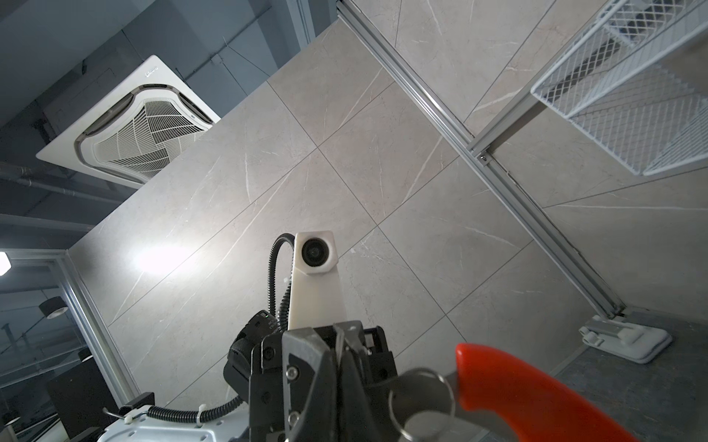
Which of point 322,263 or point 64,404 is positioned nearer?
point 322,263

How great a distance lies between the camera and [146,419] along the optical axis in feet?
0.998

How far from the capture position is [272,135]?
0.683 metres

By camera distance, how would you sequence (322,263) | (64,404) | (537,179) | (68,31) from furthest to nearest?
(68,31)
(64,404)
(537,179)
(322,263)

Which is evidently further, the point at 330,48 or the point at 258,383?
the point at 330,48

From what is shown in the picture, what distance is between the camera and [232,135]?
69.5cm

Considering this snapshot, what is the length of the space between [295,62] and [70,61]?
2014 mm

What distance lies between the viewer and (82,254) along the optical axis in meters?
0.696

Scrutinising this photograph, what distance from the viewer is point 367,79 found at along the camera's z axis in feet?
2.214

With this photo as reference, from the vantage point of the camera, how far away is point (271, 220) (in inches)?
25.77

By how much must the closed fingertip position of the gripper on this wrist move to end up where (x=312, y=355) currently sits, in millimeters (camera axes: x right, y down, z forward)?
(-12, 10, 26)

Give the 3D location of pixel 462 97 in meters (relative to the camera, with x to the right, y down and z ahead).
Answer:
(0.277, -0.260, 0.551)

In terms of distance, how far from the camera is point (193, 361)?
630mm

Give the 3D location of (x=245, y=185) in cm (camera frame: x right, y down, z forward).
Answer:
(-25.2, -9.1, 67.3)

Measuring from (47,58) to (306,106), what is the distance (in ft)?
6.852

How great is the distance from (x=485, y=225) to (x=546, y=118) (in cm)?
25.1

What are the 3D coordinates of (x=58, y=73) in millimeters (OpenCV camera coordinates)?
(-1873, -933, 1657)

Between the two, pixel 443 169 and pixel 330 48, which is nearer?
pixel 443 169

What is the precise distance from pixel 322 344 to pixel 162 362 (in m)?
0.738

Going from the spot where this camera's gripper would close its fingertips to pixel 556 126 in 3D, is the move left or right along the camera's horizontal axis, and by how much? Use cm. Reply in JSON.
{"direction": "right", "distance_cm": 36.4}

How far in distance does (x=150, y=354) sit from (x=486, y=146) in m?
0.952

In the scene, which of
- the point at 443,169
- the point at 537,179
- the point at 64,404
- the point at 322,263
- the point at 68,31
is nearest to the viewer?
the point at 322,263

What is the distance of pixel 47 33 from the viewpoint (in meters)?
1.508

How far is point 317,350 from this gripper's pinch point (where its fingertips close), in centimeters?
2.3

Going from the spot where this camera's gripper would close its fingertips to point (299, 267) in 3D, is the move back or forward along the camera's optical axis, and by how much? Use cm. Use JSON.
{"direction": "forward", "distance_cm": 9.7}

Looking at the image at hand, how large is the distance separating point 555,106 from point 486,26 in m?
0.247

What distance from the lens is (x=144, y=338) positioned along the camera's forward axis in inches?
25.56
